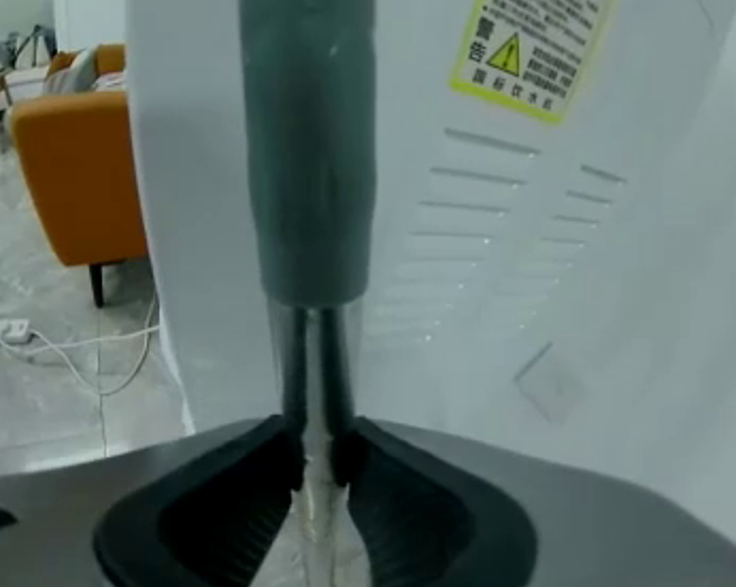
In camera coordinates, point (x=230, y=464) has a depth of 0.073 metres.
In this photo, of point (x=411, y=224) and point (x=409, y=75), the more distant one is point (x=411, y=224).
Point (x=98, y=441) sits 0.501 metres from the camera.
The camera's distance to point (x=62, y=186) comes out to 0.458 metres.
The distance of point (x=230, y=464) from point (x=62, y=186) is about 0.743 metres.
The depth at point (x=579, y=9) is 0.075 metres.
The 3D distance between point (x=411, y=224) and point (x=326, y=256) comes to 0.056 metres.
